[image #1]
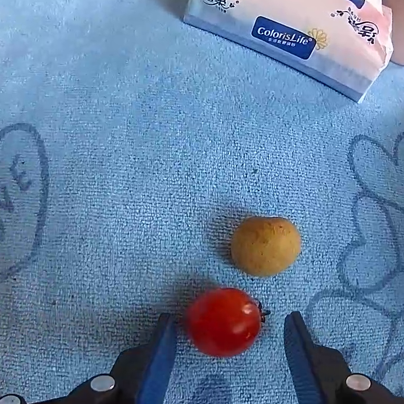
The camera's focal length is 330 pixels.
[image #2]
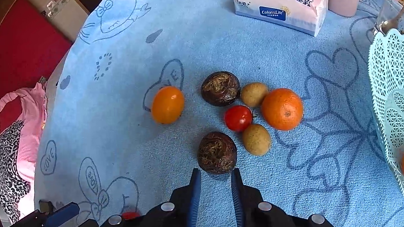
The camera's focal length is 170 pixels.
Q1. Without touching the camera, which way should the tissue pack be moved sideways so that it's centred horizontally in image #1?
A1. left

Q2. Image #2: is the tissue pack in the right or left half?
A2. right

